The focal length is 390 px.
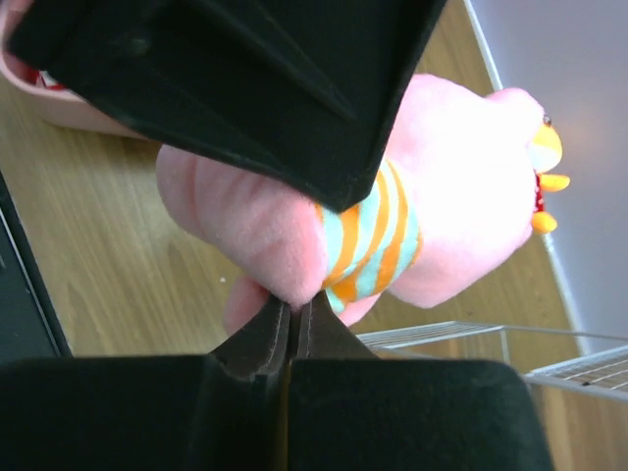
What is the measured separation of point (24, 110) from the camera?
0.340m

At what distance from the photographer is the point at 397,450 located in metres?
0.029

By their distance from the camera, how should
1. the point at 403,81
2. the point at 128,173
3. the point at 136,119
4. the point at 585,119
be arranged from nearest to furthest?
the point at 136,119 < the point at 403,81 < the point at 128,173 < the point at 585,119

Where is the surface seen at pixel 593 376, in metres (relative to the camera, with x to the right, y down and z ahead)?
(0.187, 0.094, 0.257)

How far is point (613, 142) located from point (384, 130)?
2.138 ft

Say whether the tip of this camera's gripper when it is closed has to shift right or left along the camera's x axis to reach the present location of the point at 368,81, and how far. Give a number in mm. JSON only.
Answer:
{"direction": "right", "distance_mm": 17}

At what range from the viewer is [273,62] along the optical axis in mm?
69

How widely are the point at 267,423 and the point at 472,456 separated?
3.4 cm

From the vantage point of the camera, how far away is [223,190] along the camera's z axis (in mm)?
121

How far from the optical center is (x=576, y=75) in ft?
1.912

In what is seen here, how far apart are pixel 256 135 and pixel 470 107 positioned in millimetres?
127

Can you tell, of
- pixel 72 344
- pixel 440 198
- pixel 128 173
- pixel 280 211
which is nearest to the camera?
pixel 280 211

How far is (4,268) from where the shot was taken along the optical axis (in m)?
0.319

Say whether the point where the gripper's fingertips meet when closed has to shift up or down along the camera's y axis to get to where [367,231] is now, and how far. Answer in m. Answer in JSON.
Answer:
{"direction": "up", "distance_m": 0.022}

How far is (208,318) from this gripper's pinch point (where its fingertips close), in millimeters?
272

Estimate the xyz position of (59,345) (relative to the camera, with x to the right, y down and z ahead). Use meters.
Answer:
(-0.223, 0.094, 0.330)

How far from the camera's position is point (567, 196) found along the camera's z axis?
2.124 feet

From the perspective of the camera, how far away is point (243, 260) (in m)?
0.121

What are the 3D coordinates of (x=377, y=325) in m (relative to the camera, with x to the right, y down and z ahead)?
(0.077, 0.111, 0.488)

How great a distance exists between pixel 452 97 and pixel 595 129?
561 mm

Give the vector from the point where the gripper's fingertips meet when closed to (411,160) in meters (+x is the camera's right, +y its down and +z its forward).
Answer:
(0.045, -0.051, 0.009)

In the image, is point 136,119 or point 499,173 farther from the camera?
point 499,173

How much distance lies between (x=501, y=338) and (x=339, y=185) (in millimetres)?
589

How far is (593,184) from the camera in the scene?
610 mm

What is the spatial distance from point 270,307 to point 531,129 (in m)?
0.158

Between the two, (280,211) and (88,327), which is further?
(88,327)

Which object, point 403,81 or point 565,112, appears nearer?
point 403,81
